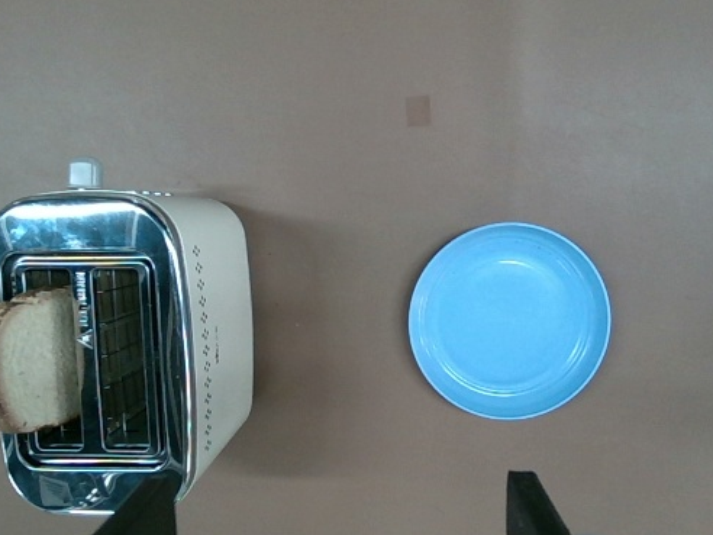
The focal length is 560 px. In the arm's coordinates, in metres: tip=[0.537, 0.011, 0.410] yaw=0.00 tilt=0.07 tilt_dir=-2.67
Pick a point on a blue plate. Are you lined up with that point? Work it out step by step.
Blue plate: pixel (507, 321)
Where the gripper would land: (396, 285)
Error right in the image ~ 0.112 m
Error up in the image ~ -0.037 m
Image right, in the arm's axes = (cos(yaw), sin(yaw)) = (cos(0.00), sin(0.00)) = (1.000, 0.000)
Image up, in the arm's axes = (-sin(yaw), cos(yaw)) = (0.000, 1.000)
Move = error right * image right + error up * image up = 0.112 * (1.000, 0.000) + (-0.037) * (0.000, 1.000) = (0.112, -0.037) m
New position = tip + move = (0.537, 0.011) + (0.112, -0.037) = (0.649, -0.026) m
Length of the move = sqrt(0.112**2 + (-0.037)**2) = 0.118 m
Lined up (within 0.02 m)? 0.118 >= 0.02, so no
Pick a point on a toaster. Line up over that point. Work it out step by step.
Toaster: pixel (209, 339)
Where the gripper would land: (396, 285)
Error right in the image ~ -0.146 m
Error up in the image ~ -0.022 m
Image right, in the arm's axes = (cos(yaw), sin(yaw)) = (cos(0.00), sin(0.00)) = (1.000, 0.000)
Image up, in the arm's axes = (-sin(yaw), cos(yaw)) = (0.000, 1.000)
Move = error right * image right + error up * image up = -0.146 * (1.000, 0.000) + (-0.022) * (0.000, 1.000) = (-0.146, -0.022) m
New position = tip + move = (0.537, 0.011) + (-0.146, -0.022) = (0.391, -0.011) m
Length of the move = sqrt((-0.146)**2 + (-0.022)**2) = 0.148 m
Lined up before the move (within 0.02 m)? 0.148 >= 0.02, so no
